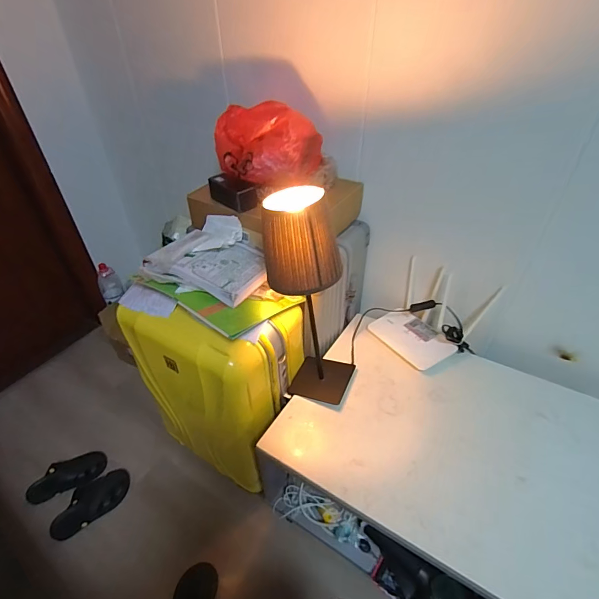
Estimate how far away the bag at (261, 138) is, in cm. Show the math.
Opposite edges: (214, 143), (322, 143)
Real size ≈ 24.4 cm
Size in pixels = 322 − 214 = 108 px
Focal length ≈ 370 px
Distance from the camera = focal length × real size / size in pixels = 370 × 24.4 / 108 = 83.6 cm
